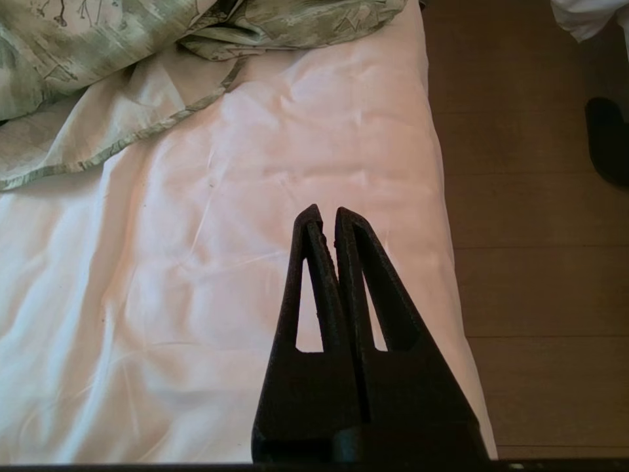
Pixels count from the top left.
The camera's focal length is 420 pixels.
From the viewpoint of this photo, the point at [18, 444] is 26.1cm away.
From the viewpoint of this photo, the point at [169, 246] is 31.9cm away.
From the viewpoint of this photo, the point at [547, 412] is 81.4cm away.
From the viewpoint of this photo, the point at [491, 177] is 103.2cm away.
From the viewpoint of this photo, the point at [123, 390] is 27.2cm away.
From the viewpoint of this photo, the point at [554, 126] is 108.5cm away.
